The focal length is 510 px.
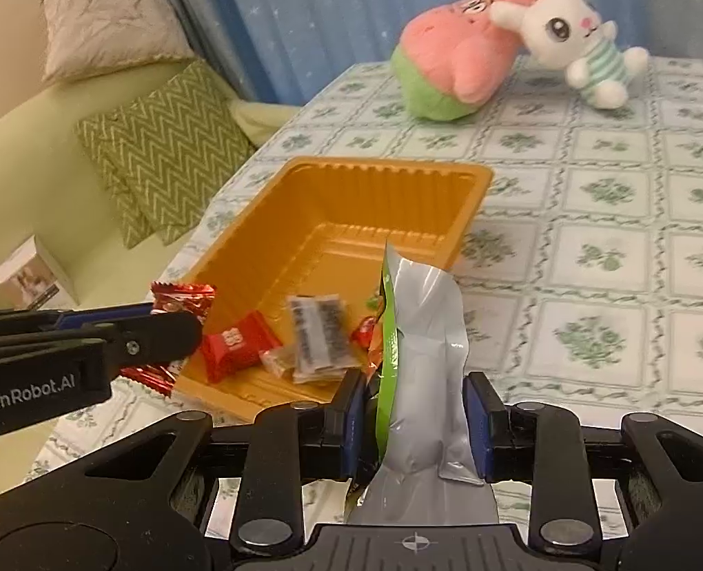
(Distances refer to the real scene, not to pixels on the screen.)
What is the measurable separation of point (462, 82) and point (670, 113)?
25.9cm

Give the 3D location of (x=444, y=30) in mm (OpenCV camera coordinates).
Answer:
(103, -299, 546)

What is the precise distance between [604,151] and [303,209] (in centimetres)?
32.0

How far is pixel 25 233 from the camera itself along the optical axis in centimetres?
115.1

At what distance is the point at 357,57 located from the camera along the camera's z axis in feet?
3.77

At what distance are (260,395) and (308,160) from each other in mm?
238

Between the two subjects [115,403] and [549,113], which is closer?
[115,403]

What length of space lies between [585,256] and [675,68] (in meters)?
0.43

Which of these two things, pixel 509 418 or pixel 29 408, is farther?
pixel 29 408

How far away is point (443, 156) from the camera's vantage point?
0.56 metres

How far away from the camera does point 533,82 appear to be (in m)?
0.65

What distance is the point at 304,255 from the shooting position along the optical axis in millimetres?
506

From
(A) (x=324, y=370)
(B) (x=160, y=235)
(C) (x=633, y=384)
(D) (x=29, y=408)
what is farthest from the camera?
(B) (x=160, y=235)

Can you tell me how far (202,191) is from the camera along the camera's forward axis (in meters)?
1.30

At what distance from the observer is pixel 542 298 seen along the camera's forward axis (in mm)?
381

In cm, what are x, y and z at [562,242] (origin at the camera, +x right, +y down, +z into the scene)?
(18.0, -3.6, 41.4)

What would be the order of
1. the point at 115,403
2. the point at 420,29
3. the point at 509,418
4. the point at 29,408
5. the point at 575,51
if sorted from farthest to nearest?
the point at 420,29
the point at 575,51
the point at 115,403
the point at 29,408
the point at 509,418

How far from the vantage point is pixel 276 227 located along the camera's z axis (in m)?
0.49

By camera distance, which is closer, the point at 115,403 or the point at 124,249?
the point at 115,403

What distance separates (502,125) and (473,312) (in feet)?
0.96

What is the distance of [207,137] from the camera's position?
4.265ft

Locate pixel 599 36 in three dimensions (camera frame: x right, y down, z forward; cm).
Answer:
(28.6, -29.4, 50.6)

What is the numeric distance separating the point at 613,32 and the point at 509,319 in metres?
0.42
